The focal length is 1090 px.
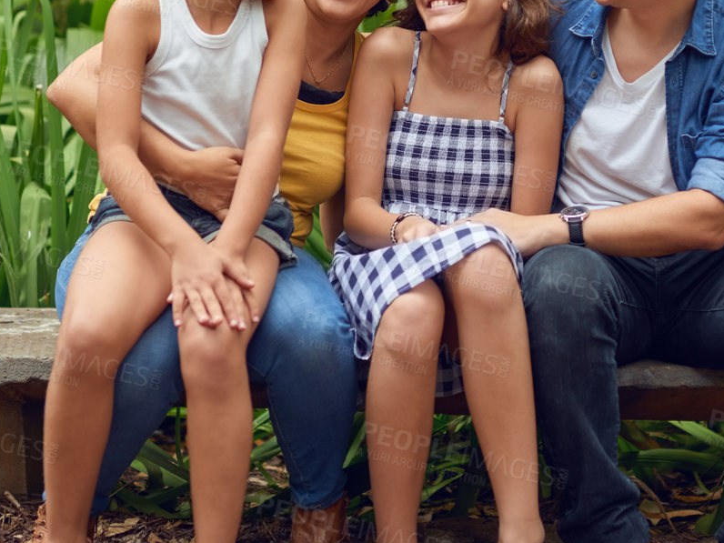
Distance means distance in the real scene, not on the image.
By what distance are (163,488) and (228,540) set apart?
52cm

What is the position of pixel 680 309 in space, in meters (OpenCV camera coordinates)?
(0.54, 0.07, 1.83)

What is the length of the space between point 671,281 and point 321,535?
0.72m

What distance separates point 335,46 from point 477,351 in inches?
25.9

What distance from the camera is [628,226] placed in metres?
1.75

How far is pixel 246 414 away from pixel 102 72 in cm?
58

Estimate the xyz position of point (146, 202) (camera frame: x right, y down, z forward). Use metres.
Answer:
(-0.32, -0.11, 1.68)

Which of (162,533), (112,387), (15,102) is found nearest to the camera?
(112,387)

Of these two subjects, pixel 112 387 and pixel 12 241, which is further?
pixel 12 241

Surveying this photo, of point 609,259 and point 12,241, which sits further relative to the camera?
point 12,241

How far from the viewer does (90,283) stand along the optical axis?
166 centimetres

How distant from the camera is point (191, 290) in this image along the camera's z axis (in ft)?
5.34

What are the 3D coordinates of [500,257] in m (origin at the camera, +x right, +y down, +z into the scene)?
(0.21, -0.02, 1.66)

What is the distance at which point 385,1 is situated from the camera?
6.49ft

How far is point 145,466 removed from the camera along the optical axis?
2147 millimetres

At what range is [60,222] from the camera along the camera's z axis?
7.35 ft

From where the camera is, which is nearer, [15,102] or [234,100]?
[234,100]

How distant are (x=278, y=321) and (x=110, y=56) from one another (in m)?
0.49

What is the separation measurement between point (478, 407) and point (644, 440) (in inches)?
27.1

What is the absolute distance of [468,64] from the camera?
1.89 metres

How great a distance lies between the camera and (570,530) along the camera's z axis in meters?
1.73

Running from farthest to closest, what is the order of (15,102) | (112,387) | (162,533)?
(15,102) → (162,533) → (112,387)

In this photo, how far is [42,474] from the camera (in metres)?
2.13
